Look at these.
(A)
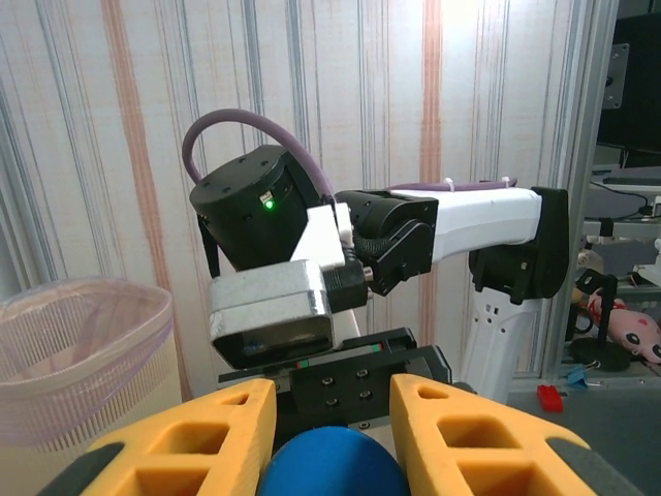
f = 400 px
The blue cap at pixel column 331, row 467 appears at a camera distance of 73 millimeters.
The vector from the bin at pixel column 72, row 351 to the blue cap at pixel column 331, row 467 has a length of 730 millimeters.
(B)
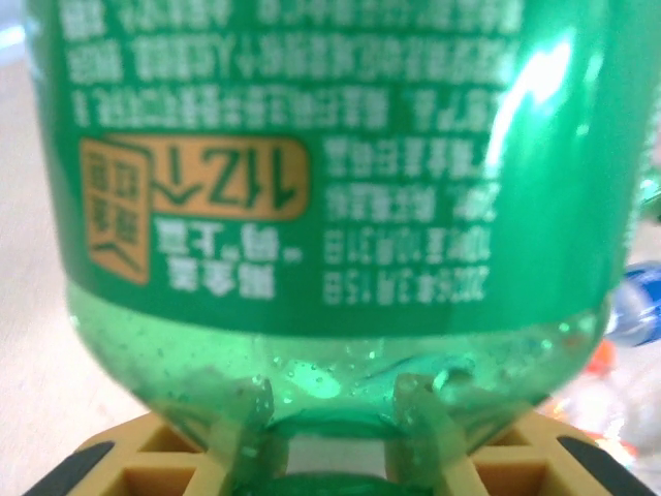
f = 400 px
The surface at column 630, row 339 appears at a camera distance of 323 millimeters.
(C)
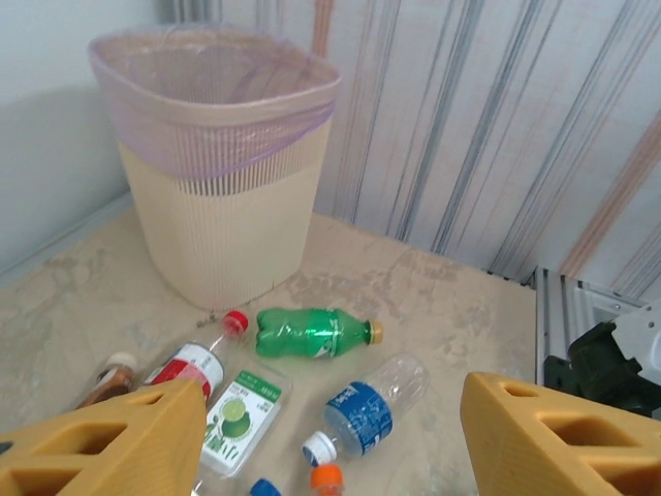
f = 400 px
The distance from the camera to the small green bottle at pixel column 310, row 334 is 486 millimeters.
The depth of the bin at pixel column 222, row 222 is 456 millimeters.
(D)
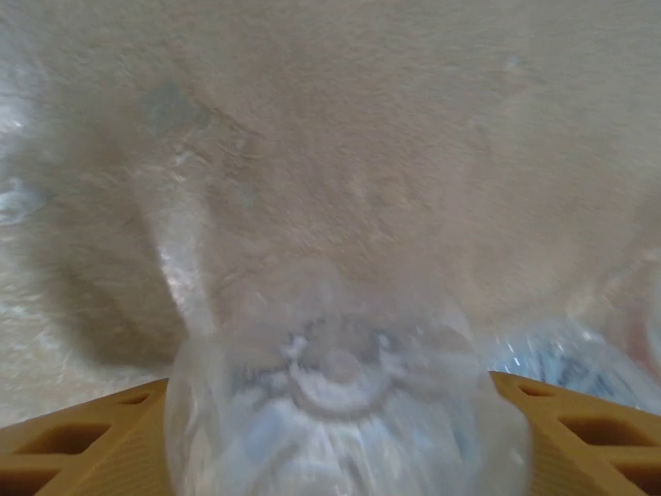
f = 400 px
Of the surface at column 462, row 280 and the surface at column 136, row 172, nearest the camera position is the surface at column 136, row 172.
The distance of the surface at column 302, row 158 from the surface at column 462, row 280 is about 57 millimeters.
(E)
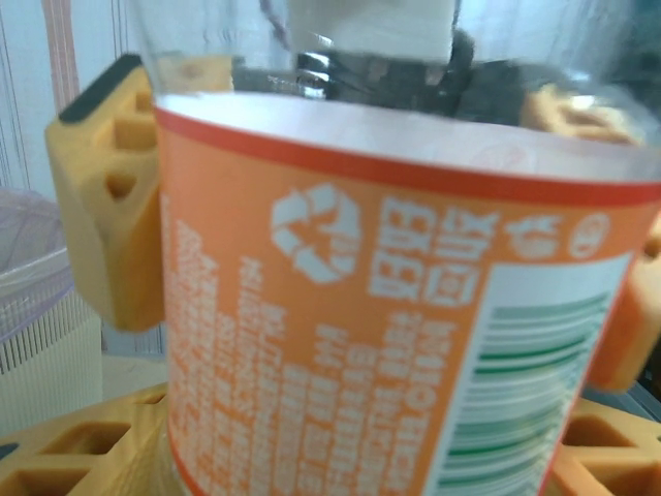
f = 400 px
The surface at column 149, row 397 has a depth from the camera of 80 millimeters.
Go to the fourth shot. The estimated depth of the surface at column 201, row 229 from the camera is 76 millimeters.
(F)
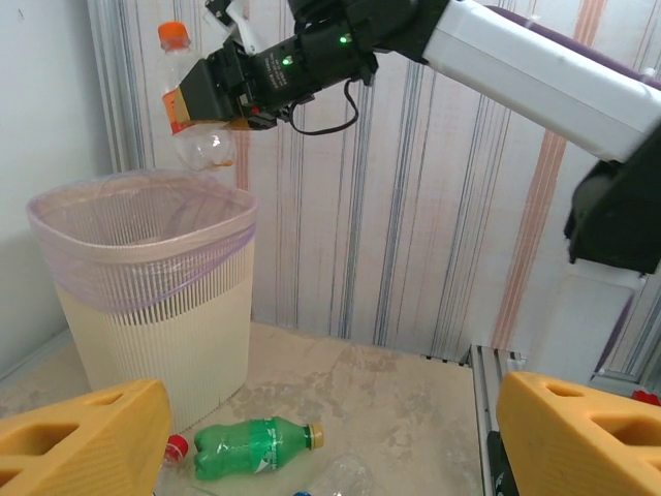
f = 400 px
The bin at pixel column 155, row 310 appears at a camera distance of 451 millimeters.
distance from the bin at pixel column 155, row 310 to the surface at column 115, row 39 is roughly 560 millimeters
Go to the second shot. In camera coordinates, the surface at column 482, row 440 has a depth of 60 millimeters.
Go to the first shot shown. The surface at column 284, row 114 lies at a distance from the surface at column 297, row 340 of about 614 millimeters.
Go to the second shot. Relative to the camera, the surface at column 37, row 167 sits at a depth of 313 millimeters.
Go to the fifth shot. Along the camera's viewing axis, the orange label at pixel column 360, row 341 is 48 millimeters out.
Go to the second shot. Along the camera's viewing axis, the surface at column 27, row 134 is 321 millimeters out.
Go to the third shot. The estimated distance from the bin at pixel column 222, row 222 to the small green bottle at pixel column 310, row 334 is 168 millimeters.
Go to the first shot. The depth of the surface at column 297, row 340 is 153 millimeters.
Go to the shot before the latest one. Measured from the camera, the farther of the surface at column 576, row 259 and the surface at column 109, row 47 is the surface at column 109, row 47.
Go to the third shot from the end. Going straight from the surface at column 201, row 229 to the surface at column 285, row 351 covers 35 millimeters.
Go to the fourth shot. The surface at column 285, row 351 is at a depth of 92 millimeters.
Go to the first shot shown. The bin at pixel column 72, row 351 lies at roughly 656 millimeters from the camera.
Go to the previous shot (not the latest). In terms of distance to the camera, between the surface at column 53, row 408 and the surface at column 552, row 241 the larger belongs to the surface at column 53, row 408.
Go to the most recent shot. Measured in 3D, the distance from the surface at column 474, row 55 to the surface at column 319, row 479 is 451 millimeters.
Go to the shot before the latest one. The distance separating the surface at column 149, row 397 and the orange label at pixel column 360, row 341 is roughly 54 millimeters.
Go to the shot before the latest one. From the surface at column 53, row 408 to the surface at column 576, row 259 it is 541 millimeters.
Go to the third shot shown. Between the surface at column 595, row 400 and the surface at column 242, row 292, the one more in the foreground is the surface at column 595, row 400.
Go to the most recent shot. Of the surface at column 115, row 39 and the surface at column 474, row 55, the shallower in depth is the surface at column 474, row 55.
